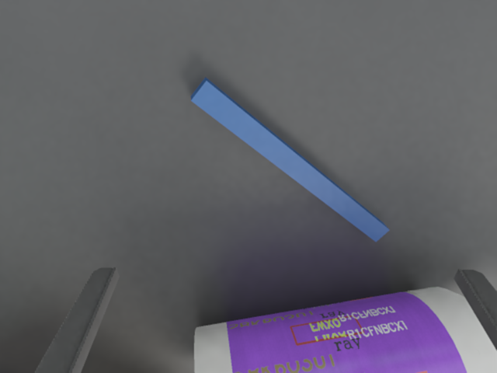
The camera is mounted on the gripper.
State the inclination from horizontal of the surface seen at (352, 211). 0 deg
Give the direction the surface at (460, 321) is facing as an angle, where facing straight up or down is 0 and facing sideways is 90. 85 deg
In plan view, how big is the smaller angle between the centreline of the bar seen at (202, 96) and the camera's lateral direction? 41 deg
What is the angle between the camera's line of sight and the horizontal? 59 deg
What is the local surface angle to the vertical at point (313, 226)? 90 deg
